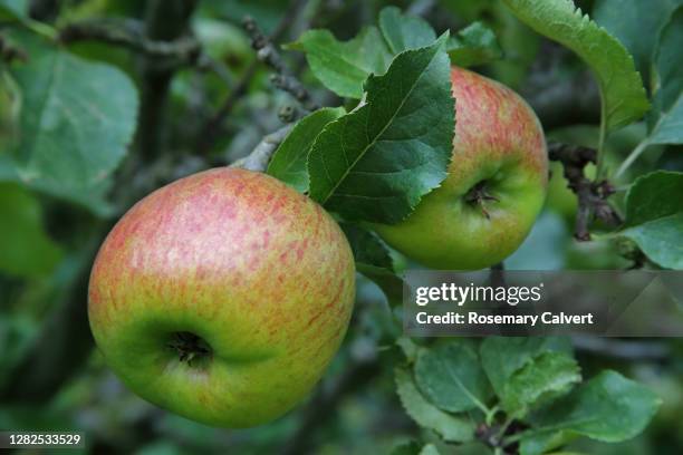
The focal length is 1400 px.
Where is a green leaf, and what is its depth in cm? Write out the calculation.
Position in the image: (388, 141)
Edge pixels: (339, 212), (444, 36)
Span in pixels = √((444 - 339)² + (212 - 36)²) = 205 px
Real span ≈ 6.3 cm
Depth = focal length · real span / span in pixels = 1400 · 6.3 / 205 = 43.0 cm
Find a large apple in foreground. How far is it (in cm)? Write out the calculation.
Position in the image: (222, 296)
Edge pixels: (95, 338), (352, 253)
Span in pixels = √((352 - 95)² + (338 - 253)²) = 271 px
Real span ≈ 7.9 cm
Depth = focal length · real span / span in pixels = 1400 · 7.9 / 271 = 40.8 cm
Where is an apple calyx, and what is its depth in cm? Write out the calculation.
Position in the image: (190, 348)
Edge pixels: (171, 338), (210, 358)
Span in pixels = √((210 - 171)² + (358 - 338)²) = 44 px
Real span ≈ 1.3 cm
Depth = focal length · real span / span in pixels = 1400 · 1.3 / 44 = 41.4 cm
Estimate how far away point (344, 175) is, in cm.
43.8
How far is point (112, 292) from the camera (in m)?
0.411
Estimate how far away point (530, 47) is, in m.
0.633
